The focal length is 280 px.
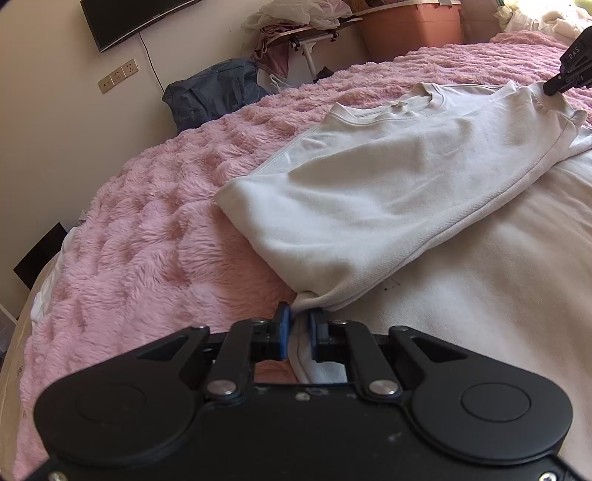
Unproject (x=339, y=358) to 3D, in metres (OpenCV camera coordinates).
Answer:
(0.014, 0.045, 0.099)

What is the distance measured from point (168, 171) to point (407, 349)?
49.9 cm

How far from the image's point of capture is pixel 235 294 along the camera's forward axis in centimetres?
19.6

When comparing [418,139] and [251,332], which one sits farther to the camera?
[418,139]

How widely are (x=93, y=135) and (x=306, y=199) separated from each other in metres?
1.687

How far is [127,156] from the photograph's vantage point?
1.344 m

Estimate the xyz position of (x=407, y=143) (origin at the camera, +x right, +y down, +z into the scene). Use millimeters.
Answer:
(93, -88, 224)

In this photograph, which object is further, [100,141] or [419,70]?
[100,141]

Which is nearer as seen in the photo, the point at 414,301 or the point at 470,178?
the point at 414,301

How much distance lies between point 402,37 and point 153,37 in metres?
1.366

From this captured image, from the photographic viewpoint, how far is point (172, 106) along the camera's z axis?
1173 mm

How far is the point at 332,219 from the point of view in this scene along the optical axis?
203 millimetres

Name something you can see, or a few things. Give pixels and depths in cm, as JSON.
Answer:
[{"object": "pink bed", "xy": [148, 241], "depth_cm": 28.4}, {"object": "white sweatshirt", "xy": [389, 192], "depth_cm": 21.0}]

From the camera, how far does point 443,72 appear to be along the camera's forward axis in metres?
0.463

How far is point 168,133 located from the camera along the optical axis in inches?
54.27

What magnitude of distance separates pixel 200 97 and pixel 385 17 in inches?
41.98

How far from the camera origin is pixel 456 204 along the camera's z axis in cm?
17.5

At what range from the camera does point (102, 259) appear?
0.289 metres
